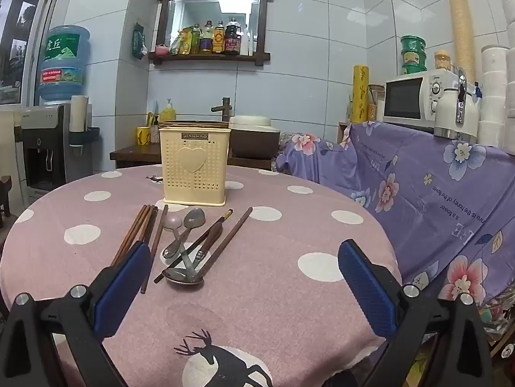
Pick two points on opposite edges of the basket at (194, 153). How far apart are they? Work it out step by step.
Actual span: about 13.2 cm
Edges: (162, 164), (226, 167)
Span in pixels = sqrt((226 - 162)^2 + (167 - 164)^2) = 64 px
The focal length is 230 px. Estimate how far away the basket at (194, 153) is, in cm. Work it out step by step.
Depth = focal length * actual span / span in pixels = 230 * 13.2 / 64 = 47.4 cm
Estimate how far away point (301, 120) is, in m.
1.453
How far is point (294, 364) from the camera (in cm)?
14.3
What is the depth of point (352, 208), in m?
0.504
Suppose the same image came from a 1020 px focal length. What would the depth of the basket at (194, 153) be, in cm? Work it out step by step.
Depth = focal length * actual span / span in pixels = 1020 * 13.2 / 64 = 210.4 cm
